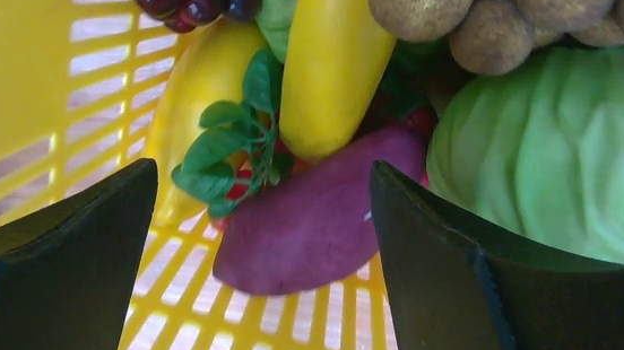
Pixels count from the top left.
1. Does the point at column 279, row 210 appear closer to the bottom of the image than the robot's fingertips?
Yes.
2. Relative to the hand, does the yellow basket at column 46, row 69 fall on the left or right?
Left.
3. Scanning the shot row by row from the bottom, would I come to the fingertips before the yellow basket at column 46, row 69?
Yes.
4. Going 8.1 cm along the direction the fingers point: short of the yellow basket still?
No.
